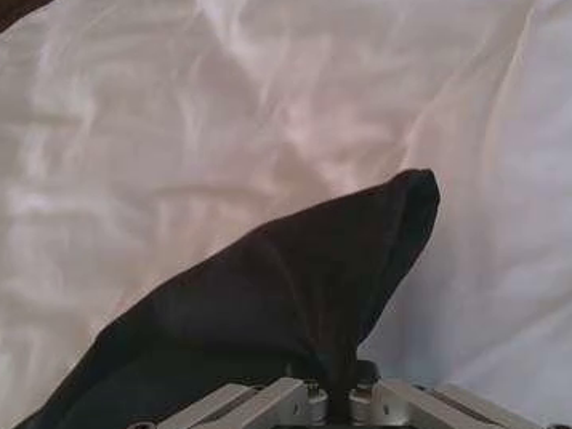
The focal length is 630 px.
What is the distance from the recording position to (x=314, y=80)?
519 millimetres

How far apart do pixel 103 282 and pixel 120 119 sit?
231 mm

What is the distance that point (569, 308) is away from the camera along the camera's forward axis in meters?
0.253

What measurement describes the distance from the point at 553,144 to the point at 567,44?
8.2 cm

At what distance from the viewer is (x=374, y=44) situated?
0.507 m

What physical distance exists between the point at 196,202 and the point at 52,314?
14.1cm

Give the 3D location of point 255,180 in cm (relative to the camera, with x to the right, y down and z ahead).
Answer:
(-2.3, -2.6, 48.6)

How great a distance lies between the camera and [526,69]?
359mm

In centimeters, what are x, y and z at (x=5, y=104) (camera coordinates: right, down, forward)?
(-42.3, -16.6, 95.5)

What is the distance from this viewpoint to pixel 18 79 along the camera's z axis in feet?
3.408

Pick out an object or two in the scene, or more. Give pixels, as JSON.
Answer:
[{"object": "black T-shirt", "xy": [228, 320]}]

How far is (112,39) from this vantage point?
0.895 metres

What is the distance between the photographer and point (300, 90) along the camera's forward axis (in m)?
0.525

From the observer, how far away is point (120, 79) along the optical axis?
29.58 inches

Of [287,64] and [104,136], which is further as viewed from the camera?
[104,136]

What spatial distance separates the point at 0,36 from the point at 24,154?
0.775m

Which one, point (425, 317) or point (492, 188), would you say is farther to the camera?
point (492, 188)

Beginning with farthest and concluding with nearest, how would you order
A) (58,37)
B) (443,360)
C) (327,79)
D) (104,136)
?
1. (58,37)
2. (104,136)
3. (327,79)
4. (443,360)
